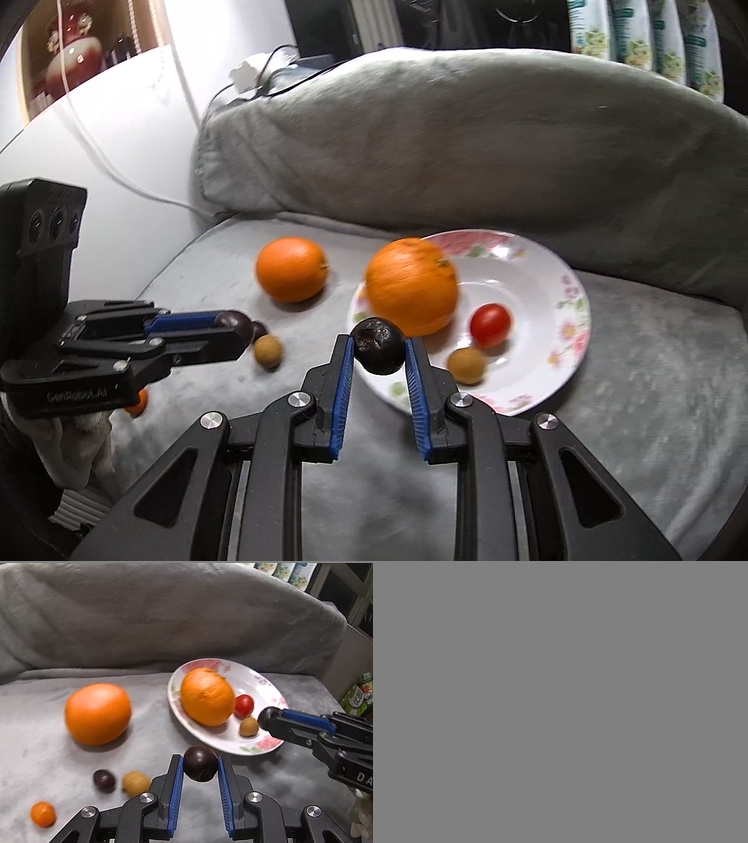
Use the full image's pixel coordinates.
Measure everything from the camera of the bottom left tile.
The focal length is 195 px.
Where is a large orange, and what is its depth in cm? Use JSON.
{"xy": [97, 713], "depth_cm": 16.5}
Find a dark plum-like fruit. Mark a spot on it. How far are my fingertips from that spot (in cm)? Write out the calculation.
Where the fingertips would meet: pixel (200, 761), depth ≈ 13.1 cm
Dark plum-like fruit: pixel (200, 764), depth ≈ 11.1 cm
Forward = object depth − fingertip depth = 11.1 − 13.1 = -2.0 cm
Right of the fingertips ≈ 0.0 cm
Down from the fingertips ≈ -0.3 cm
Straight-line distance = √(forward² + right² + down²) = √((-2.0)² + 0.0² + (-0.3)²) = 2.0 cm
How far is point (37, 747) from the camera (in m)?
0.163
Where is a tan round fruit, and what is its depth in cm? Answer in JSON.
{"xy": [135, 783], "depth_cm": 15.9}
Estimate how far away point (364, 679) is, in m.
0.574
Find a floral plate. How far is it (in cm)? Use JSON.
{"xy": [271, 686], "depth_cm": 30.5}
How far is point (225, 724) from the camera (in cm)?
26.2
